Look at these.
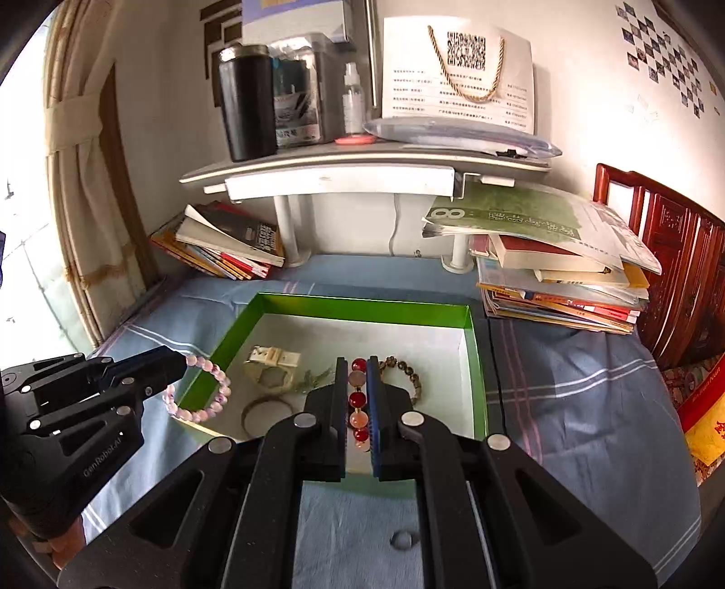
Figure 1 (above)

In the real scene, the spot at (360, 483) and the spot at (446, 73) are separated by 49.4 centimeters, point to point.
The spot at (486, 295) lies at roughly 40.5 centimeters from the camera.
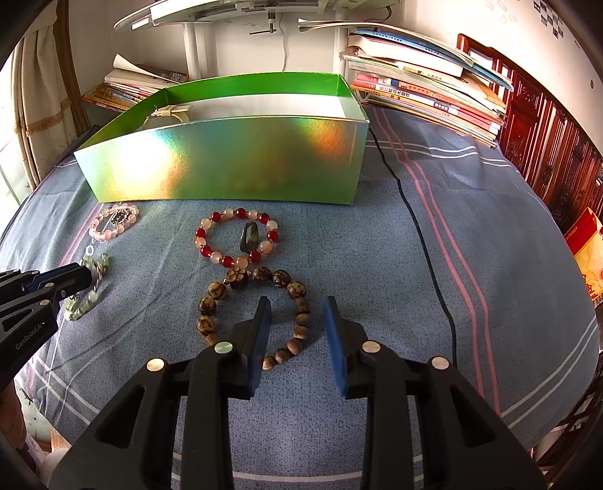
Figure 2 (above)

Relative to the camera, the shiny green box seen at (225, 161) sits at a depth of 15.4 centimeters.
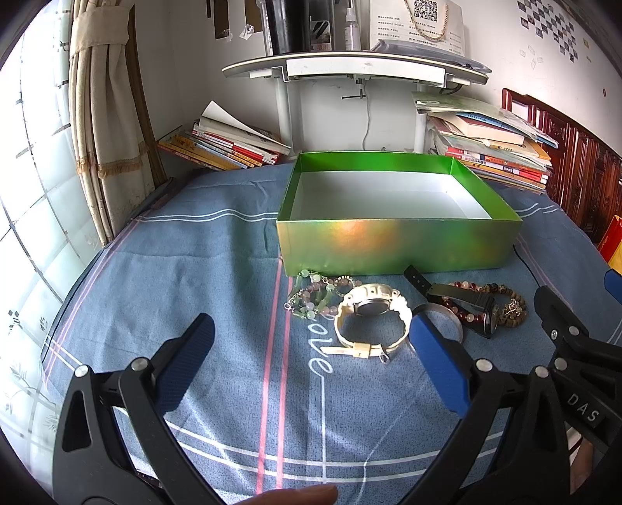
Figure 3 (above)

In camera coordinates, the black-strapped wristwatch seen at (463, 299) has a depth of 18.2 centimeters.
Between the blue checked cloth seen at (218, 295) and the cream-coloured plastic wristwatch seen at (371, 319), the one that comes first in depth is the cream-coloured plastic wristwatch.
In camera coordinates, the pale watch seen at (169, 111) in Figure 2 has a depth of 20.6 centimeters.
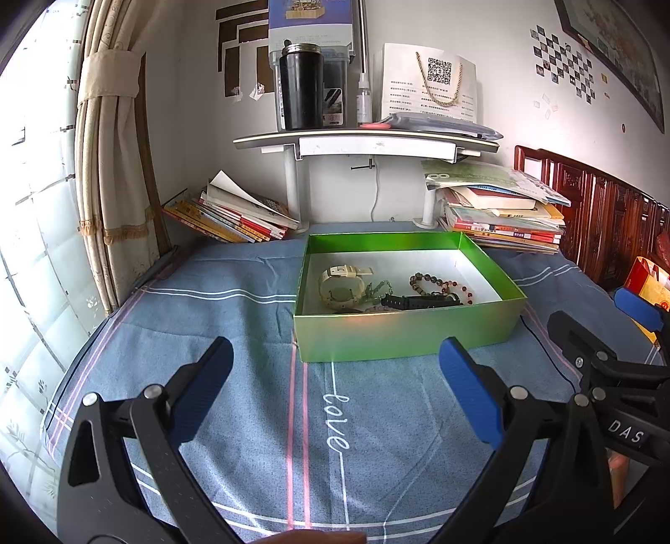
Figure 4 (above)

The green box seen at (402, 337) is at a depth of 25.9 centimeters.
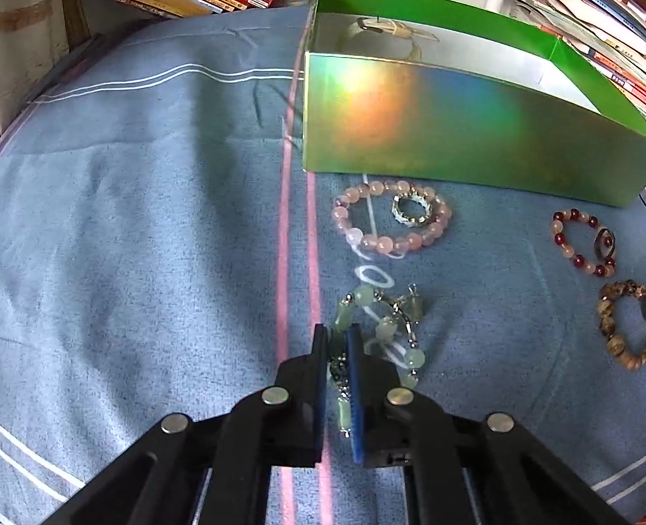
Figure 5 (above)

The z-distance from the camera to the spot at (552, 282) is 14.7 centimeters.
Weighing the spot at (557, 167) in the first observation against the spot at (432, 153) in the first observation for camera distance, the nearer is the spot at (432, 153) in the first observation.
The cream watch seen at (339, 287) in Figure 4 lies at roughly 36.2 centimeters from the camera.
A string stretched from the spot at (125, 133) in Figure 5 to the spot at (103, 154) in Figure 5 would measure 2.4 centimeters.
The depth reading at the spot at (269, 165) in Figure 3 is 49.3 centimeters.
